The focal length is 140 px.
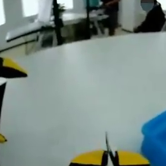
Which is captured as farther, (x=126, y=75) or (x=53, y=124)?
(x=126, y=75)

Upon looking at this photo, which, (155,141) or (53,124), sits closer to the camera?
(155,141)

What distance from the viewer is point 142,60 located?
45.1cm

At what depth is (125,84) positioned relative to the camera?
33.7 centimetres

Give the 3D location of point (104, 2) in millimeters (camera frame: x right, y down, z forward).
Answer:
(305, -1345, 1972)

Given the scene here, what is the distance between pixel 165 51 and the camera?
516 mm

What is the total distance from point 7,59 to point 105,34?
2359 mm

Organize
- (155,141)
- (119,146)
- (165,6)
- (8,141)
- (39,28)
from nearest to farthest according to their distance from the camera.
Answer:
(155,141)
(119,146)
(8,141)
(39,28)
(165,6)

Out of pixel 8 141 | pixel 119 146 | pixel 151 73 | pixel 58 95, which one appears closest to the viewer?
pixel 119 146

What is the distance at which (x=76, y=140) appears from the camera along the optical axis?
8.61 inches

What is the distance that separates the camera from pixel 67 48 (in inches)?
25.14

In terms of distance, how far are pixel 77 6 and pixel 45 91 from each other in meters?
4.374

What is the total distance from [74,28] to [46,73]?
2.461 metres

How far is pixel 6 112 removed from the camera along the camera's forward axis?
0.297 metres

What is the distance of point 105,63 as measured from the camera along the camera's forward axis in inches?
17.78

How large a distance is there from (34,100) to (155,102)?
291 millimetres

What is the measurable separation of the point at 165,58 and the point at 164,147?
435mm

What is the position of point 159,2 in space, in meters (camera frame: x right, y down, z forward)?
(0.907, -1.033, 1.291)

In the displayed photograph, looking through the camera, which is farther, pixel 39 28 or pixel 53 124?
pixel 39 28

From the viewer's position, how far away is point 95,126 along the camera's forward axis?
9.40 inches

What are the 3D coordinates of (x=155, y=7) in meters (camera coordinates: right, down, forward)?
(0.860, -0.960, 1.331)

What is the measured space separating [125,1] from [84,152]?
4.123m

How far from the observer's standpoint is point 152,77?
0.352 metres
